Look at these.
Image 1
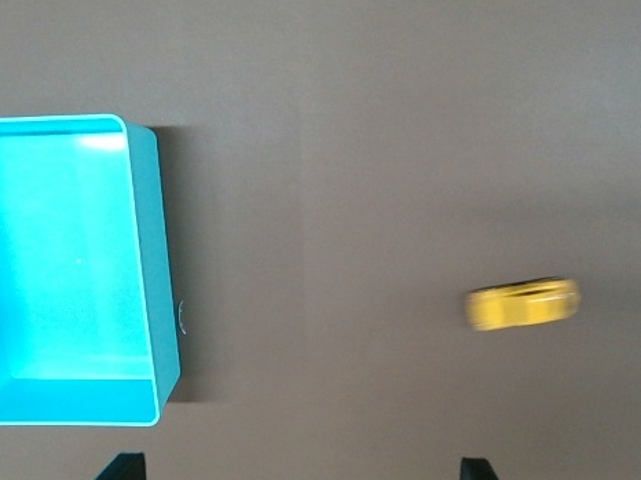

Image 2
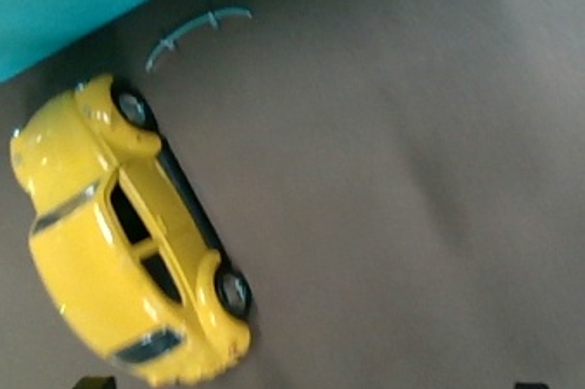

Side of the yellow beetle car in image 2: left.
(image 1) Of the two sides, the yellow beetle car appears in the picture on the right.
